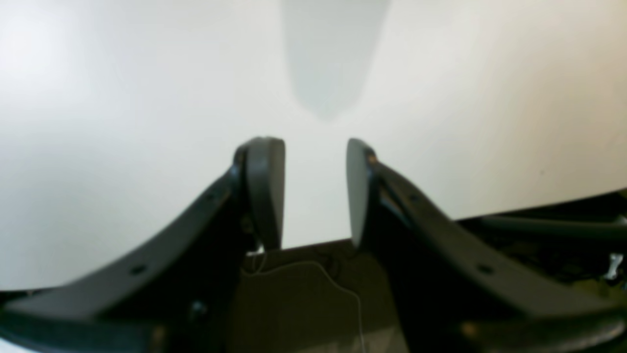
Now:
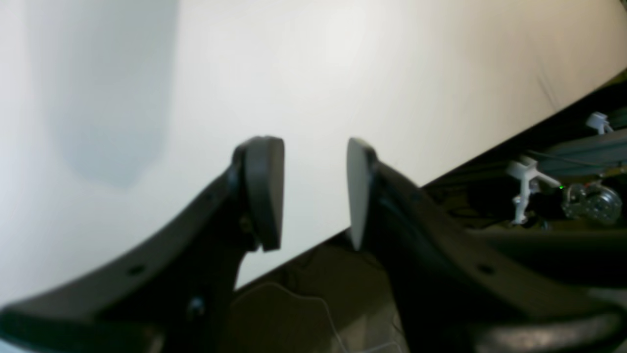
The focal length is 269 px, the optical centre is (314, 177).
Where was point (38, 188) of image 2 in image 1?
[273, 99]
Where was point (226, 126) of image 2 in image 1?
[410, 93]
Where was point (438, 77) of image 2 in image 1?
[598, 104]
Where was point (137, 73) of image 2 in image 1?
[358, 31]
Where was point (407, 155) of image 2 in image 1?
[553, 168]
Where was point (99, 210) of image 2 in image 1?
[307, 131]
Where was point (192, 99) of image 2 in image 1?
[391, 63]
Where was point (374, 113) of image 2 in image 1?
[532, 120]
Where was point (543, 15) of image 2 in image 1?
out of view
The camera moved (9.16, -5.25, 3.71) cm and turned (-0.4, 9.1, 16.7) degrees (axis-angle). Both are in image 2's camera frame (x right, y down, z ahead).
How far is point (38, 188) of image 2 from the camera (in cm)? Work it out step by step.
Same point in image 1: (273, 99)
Lens distortion: small
Without the rotation = (273, 99) rotated by (0.4, -9.1, -16.7) degrees = (206, 116)
Parallax in x = 206 - 38 = 168 px
Pixels from centre = 206 - 314 = -108 px
Depth = (focal length * move right - pixels from centre * move ahead) / parallax = (269 * 9.16 - (-108) * 3.71) / 168 = (2464.04 - (-400.68)) / 168 = 2864.72 / 168 = 17.1 cm
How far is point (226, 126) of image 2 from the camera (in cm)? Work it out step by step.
Same point in image 1: (410, 93)
Lens distortion: small
Without the rotation = (410, 93) rotated by (0.4, -9.1, -16.7) degrees = (338, 77)
Parallax in x = 338 - 226 = 112 px
Pixels from centre = 338 - 314 = 24 px
Depth = (focal length * move right - pixels from centre * move ahead) / parallax = (269 * 9.16 - 24 * 3.71) / 112 = (2464.04 - 89.04) / 112 = 2375 / 112 = 21.2 cm
